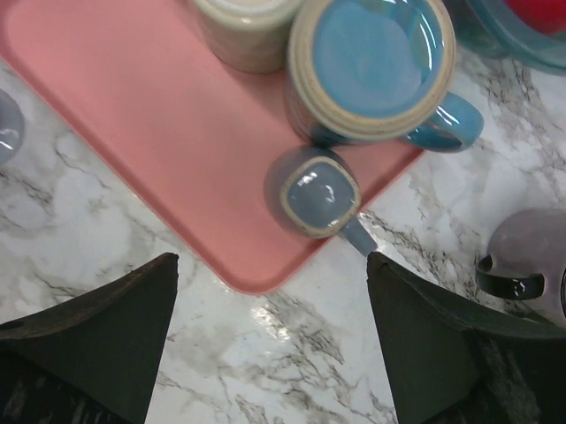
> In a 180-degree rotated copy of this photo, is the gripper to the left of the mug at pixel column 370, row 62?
No
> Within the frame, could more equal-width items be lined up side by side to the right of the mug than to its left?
No
